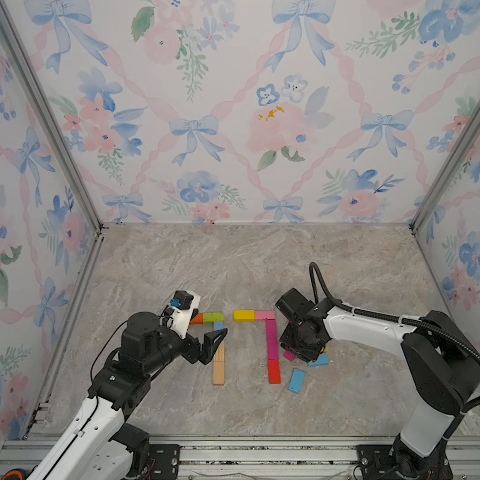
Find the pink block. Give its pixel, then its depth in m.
(260, 315), 0.991 m
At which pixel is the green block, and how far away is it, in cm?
(208, 318), 98.3 cm
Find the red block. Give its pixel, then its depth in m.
(275, 375), 0.886 m
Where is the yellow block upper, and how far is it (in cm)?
(239, 315), 98.9 cm
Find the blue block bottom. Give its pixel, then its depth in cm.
(296, 384), 86.6 cm
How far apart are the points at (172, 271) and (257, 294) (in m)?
0.292
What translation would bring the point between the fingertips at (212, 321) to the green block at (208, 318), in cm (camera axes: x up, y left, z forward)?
-2.9, 2.6, 21.7
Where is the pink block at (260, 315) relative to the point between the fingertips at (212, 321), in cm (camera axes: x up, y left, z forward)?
-2.4, -12.7, 22.5
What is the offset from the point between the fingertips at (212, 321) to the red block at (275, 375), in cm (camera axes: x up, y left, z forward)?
-16.5, -15.8, 12.0
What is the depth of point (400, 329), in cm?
53.0
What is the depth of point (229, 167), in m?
1.094
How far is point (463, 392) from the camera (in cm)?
48.0
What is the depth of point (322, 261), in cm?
113.6
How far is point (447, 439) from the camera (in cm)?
59.6
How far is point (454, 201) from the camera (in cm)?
107.5
